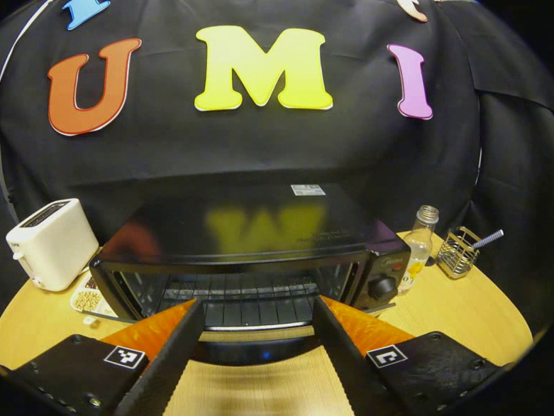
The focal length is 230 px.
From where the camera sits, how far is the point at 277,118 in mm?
478

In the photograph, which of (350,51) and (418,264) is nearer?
(418,264)

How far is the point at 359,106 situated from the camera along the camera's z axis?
1.626 feet

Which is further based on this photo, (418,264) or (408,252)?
(418,264)

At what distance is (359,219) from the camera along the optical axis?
0.804 ft

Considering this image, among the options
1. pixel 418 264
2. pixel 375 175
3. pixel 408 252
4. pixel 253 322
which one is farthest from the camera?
pixel 375 175

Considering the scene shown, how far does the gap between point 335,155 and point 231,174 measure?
0.26 m

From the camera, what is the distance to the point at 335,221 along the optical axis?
9.43 inches

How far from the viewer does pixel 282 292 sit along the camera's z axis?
1.017ft

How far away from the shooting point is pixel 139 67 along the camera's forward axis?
0.36 meters

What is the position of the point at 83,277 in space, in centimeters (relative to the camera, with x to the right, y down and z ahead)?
(-40.8, 17.1, 32.7)

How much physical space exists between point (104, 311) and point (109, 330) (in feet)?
0.13

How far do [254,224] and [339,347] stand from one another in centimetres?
16.4

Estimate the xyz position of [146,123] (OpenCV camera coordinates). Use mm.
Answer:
(-292, -221, 419)

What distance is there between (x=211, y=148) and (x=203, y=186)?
9.9 cm

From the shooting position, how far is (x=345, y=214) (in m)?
0.26

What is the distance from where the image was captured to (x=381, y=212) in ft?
2.06

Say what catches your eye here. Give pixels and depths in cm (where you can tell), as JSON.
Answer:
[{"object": "wire holder", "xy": [457, 253]}, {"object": "white toaster", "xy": [50, 243]}, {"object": "black electric oven", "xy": [249, 232], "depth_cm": 21.7}, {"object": "wire rack", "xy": [242, 294]}, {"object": "glass bottle", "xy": [419, 239]}]
